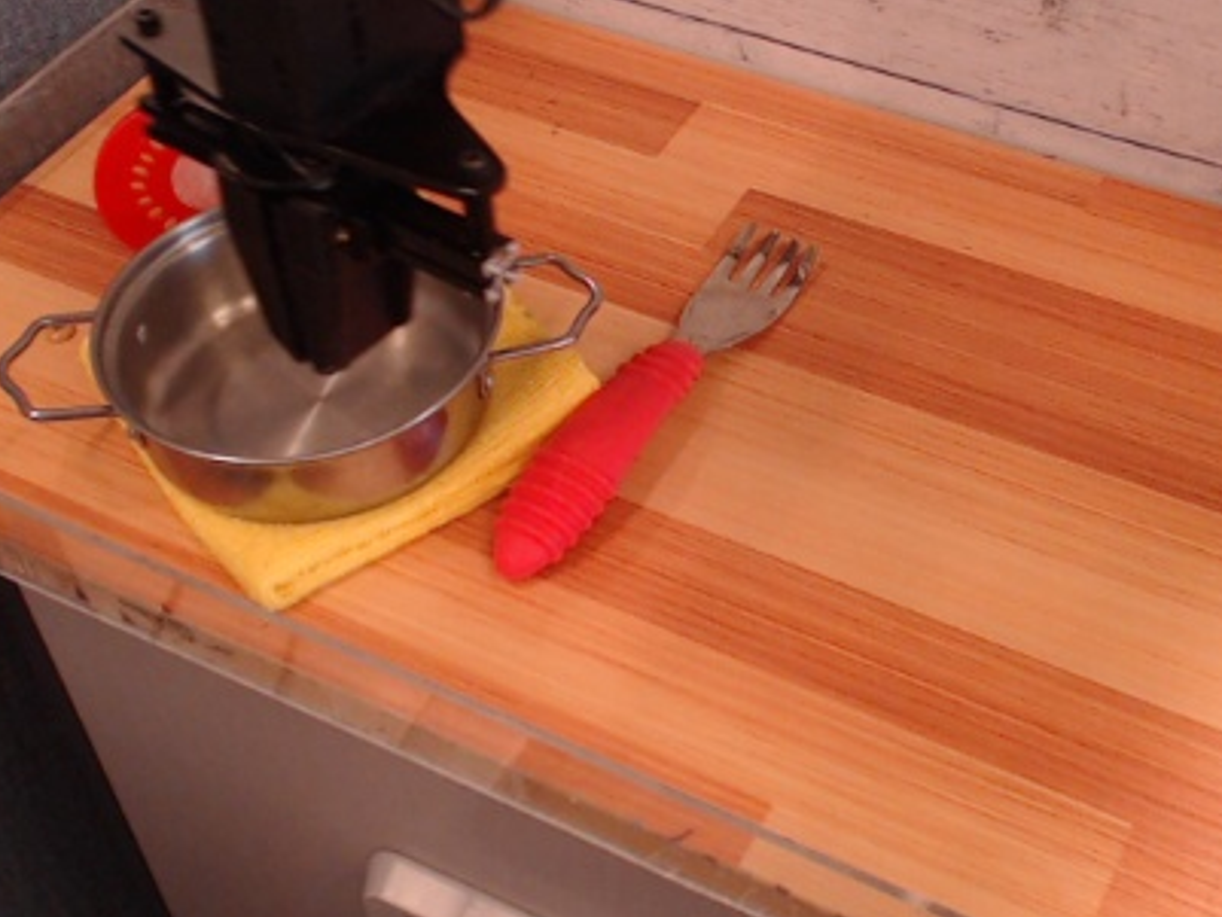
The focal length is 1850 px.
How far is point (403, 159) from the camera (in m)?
0.361
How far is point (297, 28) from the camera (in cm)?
34.8
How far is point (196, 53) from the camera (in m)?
0.388
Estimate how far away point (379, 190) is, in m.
0.379
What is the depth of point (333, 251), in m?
0.378
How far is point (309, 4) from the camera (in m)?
0.348
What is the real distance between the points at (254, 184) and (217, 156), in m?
0.010
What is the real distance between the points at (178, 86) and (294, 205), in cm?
5.1
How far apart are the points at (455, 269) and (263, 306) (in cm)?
6.1
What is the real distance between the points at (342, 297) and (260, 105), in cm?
4.4
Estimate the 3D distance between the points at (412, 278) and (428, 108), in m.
0.050
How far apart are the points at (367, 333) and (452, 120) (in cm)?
6.3
